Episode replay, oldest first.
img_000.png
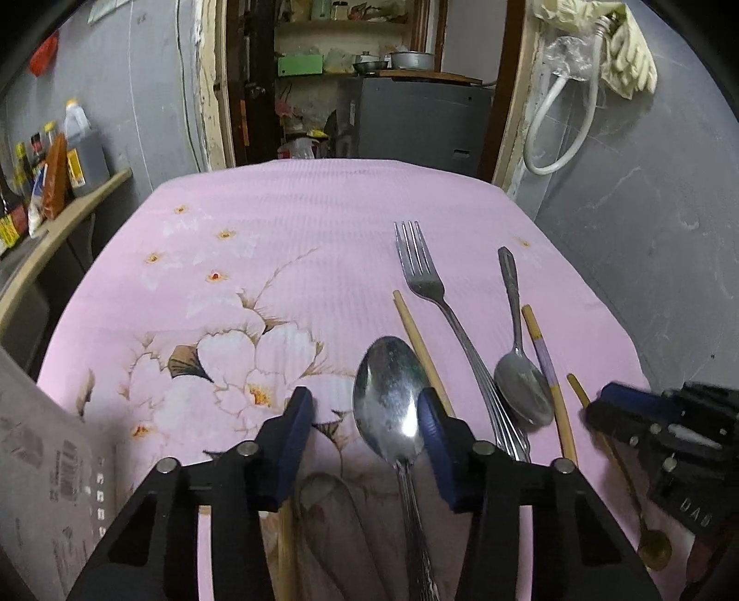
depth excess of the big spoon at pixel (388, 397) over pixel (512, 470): 5.1 centimeters
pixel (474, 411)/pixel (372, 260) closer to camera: pixel (474, 411)
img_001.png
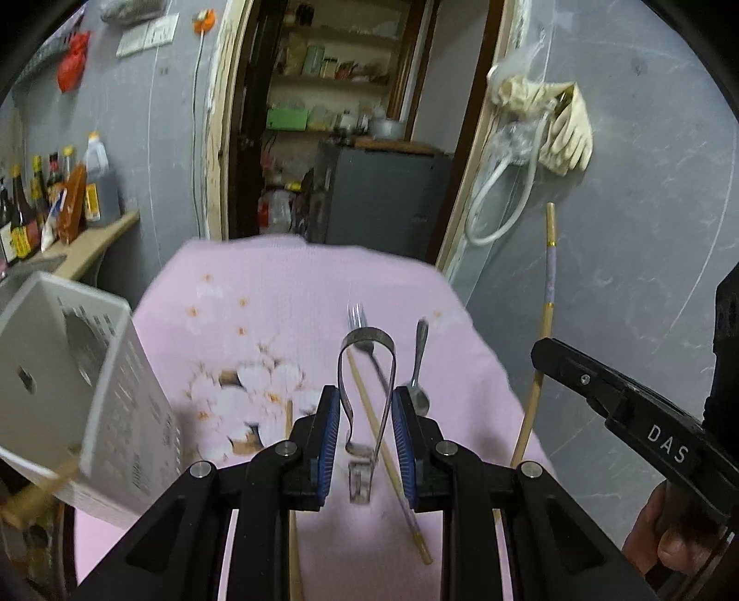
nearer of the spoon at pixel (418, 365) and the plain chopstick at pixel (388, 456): the plain chopstick
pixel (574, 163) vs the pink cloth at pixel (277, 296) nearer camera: the pink cloth at pixel (277, 296)
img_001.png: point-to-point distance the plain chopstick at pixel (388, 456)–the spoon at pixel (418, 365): 12.1 centimeters
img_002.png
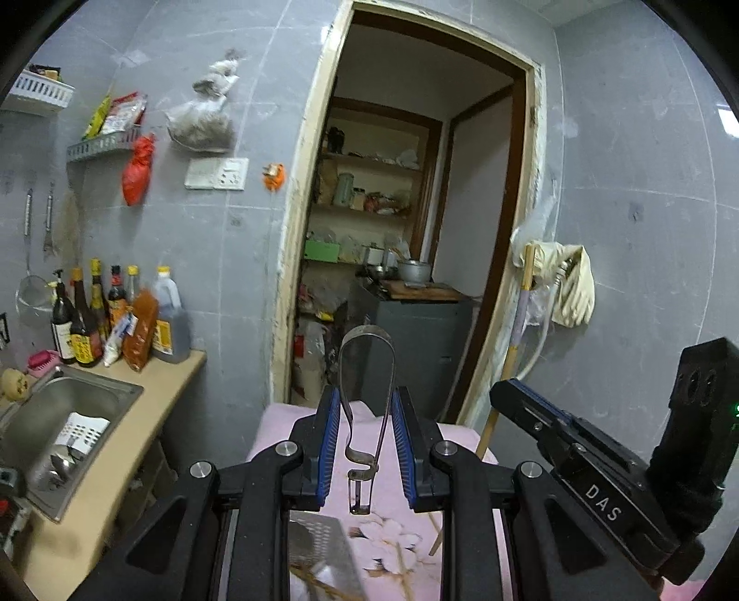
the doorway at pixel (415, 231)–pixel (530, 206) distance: 121.8 centimeters
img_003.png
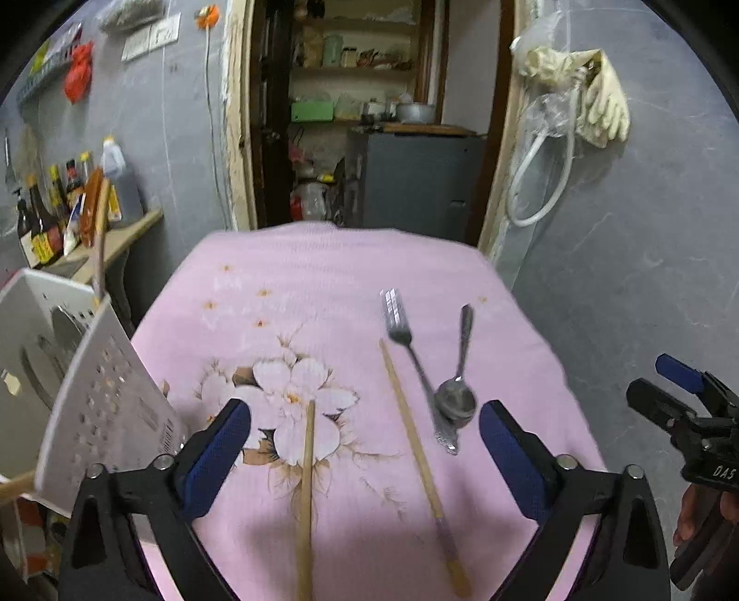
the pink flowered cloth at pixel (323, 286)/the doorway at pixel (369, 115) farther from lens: the doorway
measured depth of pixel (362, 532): 14.9 centimeters
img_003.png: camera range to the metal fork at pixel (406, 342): 28.0 centimeters
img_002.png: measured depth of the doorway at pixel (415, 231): 193.7 centimeters
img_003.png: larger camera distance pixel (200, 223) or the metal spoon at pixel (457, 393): pixel (200, 223)
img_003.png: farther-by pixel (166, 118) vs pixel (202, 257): 7.1 centimeters
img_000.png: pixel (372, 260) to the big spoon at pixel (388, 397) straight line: 10.8 centimeters
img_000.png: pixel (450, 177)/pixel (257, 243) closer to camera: pixel (257, 243)
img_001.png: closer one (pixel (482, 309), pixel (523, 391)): pixel (523, 391)
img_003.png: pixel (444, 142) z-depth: 87.4 centimeters
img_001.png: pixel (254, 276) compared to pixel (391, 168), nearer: pixel (254, 276)
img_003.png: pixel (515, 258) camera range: 78.8 centimeters
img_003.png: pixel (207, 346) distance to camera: 25.1 centimeters
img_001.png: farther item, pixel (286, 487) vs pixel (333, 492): pixel (333, 492)
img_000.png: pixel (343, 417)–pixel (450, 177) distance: 30.4 centimeters
